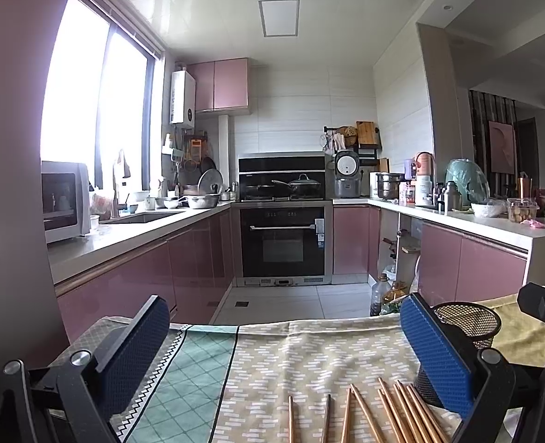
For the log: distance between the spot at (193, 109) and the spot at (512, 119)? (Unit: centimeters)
roughly 423.7 centimeters

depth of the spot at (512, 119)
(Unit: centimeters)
I'd estimate 279.8 centimeters.

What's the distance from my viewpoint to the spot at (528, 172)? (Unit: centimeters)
Depth: 286.4 centimeters.

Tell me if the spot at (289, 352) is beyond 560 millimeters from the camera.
No.

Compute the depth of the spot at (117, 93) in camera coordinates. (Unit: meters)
That's 1.775 meters.

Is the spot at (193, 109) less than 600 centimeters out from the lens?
Yes.

